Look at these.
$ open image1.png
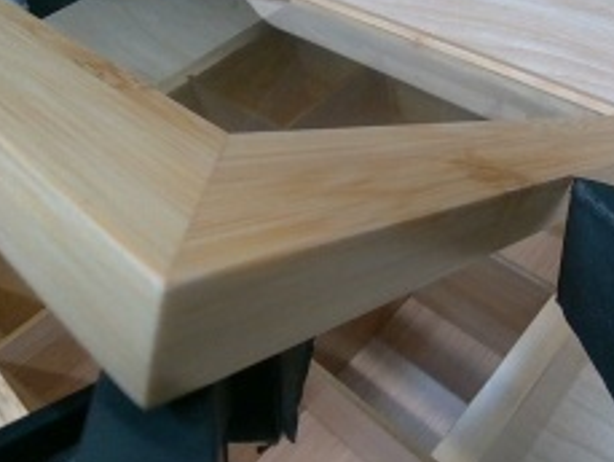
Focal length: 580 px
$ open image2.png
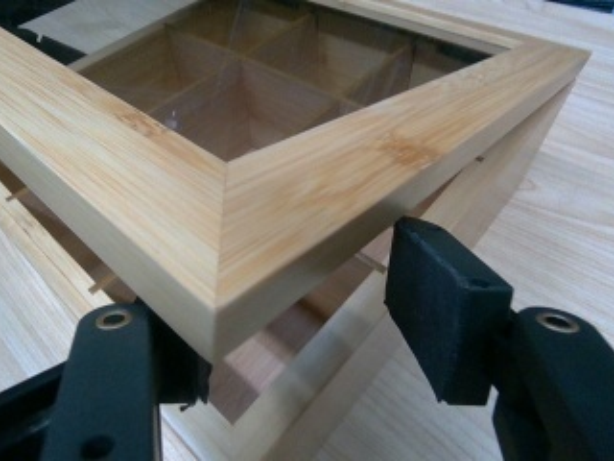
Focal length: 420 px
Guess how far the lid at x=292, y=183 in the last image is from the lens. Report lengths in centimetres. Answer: 8.4 cm
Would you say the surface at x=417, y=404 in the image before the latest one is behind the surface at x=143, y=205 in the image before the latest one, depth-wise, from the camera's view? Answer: yes
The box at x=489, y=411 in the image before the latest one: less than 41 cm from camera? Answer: yes
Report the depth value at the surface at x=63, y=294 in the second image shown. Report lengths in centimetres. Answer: 13.6 cm
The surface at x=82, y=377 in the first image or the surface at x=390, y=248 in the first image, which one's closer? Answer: the surface at x=390, y=248 in the first image
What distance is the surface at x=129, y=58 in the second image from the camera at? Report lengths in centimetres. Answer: 24.8 cm
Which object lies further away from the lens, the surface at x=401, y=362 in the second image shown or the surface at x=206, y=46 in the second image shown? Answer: the surface at x=206, y=46 in the second image shown
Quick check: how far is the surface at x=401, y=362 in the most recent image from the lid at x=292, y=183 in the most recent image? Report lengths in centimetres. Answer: 14.2 cm
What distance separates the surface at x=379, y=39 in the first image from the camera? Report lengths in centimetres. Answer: 29.5 cm
